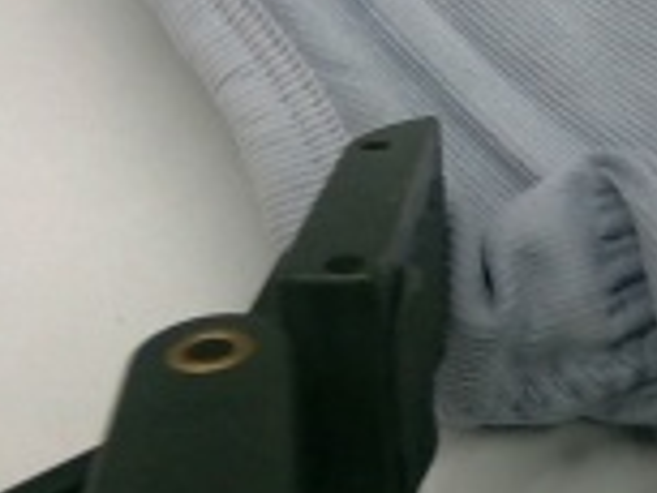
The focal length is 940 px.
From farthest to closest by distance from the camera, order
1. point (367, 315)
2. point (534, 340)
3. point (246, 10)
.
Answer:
point (246, 10)
point (534, 340)
point (367, 315)

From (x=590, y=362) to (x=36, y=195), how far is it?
86 mm

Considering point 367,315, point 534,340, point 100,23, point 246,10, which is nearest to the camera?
point 367,315

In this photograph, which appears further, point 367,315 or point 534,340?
point 534,340

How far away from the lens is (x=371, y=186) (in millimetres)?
94

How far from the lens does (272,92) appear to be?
12.7 cm

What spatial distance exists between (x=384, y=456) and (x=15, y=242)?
0.078 meters

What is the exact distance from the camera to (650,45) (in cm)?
13.7

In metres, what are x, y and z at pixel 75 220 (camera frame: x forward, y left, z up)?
(0.143, 0.034, 0.004)

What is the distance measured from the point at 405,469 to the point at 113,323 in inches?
2.36

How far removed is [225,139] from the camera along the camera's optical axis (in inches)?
5.59

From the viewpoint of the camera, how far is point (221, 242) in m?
0.135

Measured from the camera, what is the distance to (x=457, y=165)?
4.85 inches

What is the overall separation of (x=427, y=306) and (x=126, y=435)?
3.2cm

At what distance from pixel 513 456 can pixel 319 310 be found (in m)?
0.041

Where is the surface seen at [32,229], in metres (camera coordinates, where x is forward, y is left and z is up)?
(0.144, 0.040, 0.002)

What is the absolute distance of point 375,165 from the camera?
98mm

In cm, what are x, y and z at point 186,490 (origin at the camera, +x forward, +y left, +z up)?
(6.6, 0.9, -1.6)

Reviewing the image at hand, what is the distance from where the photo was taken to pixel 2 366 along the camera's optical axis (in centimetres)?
13.2

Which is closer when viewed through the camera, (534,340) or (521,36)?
(534,340)

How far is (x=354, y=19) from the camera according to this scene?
14.0cm

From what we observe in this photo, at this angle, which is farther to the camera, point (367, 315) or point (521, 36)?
point (521, 36)
